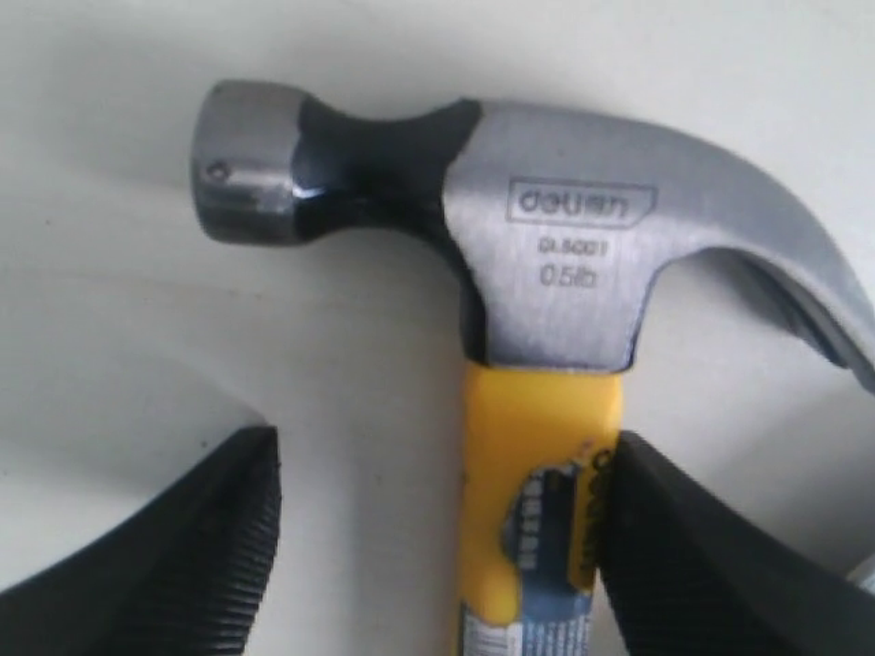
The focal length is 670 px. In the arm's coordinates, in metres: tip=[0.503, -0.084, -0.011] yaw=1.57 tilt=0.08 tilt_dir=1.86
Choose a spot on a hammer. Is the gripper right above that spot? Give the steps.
Hammer: at (557, 211)
Going straight down, the gripper lands at: (444, 477)
Error right in the picture ≈ 0.013 m
Error up in the picture ≈ 0.051 m
Picture right, in the arm's axes = (cos(yaw), sin(yaw)) = (cos(1.57), sin(1.57)) = (0.001, 1.000)
Picture up, in the arm's axes = (-sin(yaw), cos(yaw)) = (-1.000, 0.001)
Move = error right × picture right + error up × picture up = 0.013 × (0.001, 1.000) + 0.051 × (-1.000, 0.001) = (-0.051, 0.013) m
Goal = tip + move = (0.503, -0.084) + (-0.051, 0.013) = (0.452, -0.071) m
Distance to move = √((-0.051)² + 0.013²) = 0.053 m
Lined up (within 0.02 m)? 0.053 ≥ 0.02, so no
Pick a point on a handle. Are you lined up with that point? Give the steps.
Handle: at (542, 427)
Going straight down, the gripper lands at: (444, 477)
Error right in the picture ≈ 0.013 m
Error up in the picture ≈ 0.017 m
Picture right, in the arm's axes = (cos(yaw), sin(yaw)) = (cos(1.57), sin(1.57)) = (0.001, 1.000)
Picture up, in the arm's axes = (-sin(yaw), cos(yaw)) = (-1.000, 0.001)
Move = error right × picture right + error up × picture up = 0.013 × (0.001, 1.000) + 0.017 × (-1.000, 0.001) = (-0.017, 0.013) m
Goal = tip + move = (0.503, -0.084) + (-0.017, 0.013) = (0.486, -0.071) m
Distance to move = √((-0.017)² + 0.013²) = 0.021 m
Lined up (within 0.02 m)? 0.021 ≥ 0.02, so no
